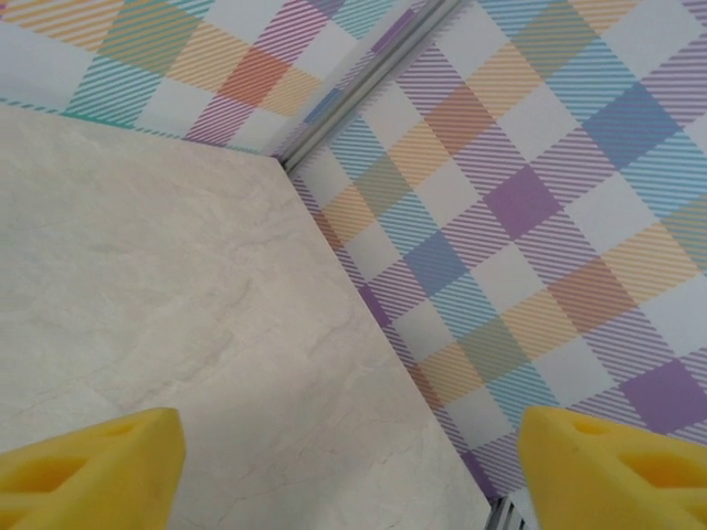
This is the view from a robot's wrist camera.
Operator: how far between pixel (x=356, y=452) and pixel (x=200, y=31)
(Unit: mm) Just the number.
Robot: 547
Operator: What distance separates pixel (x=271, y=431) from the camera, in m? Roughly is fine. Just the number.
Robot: 0.45
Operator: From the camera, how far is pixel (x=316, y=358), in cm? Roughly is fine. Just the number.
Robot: 58
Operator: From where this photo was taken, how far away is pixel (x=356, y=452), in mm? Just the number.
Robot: 528
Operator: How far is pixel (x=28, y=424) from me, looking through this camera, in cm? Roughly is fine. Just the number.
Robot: 30
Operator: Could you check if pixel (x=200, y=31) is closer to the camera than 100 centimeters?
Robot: Yes
